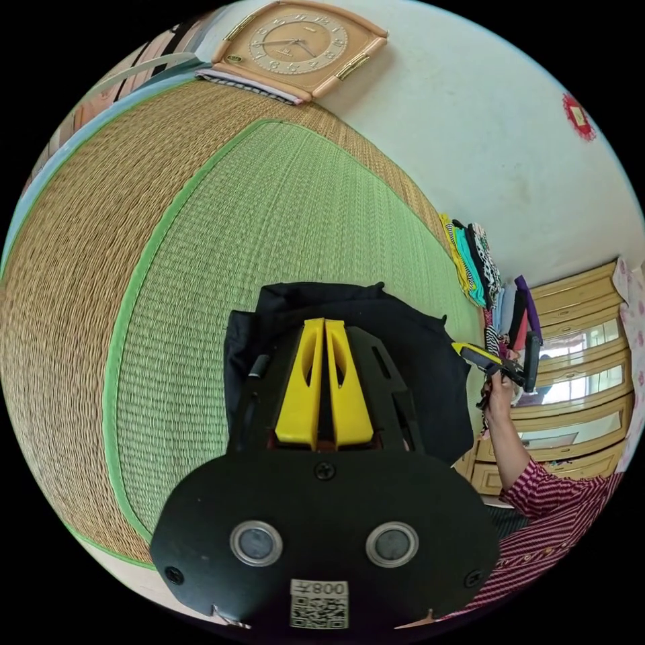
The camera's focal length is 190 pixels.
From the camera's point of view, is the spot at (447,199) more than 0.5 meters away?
yes
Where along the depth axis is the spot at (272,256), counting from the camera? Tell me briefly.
About 0.22 meters.
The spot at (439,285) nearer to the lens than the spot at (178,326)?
no
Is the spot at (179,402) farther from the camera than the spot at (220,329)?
no
